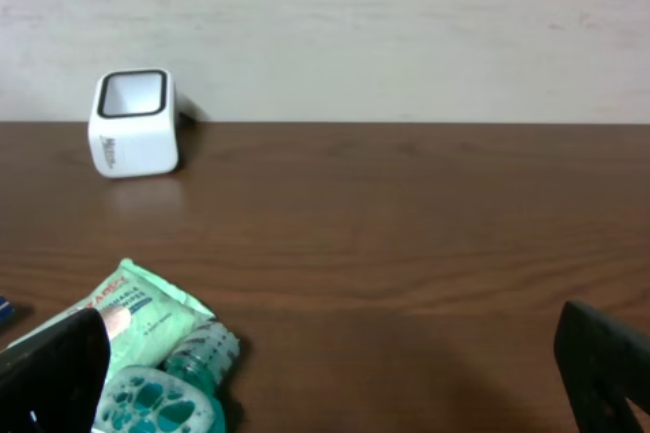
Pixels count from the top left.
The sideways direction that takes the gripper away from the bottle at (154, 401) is right.
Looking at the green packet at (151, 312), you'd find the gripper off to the right in this shot.
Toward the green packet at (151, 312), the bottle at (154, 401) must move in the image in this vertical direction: up.
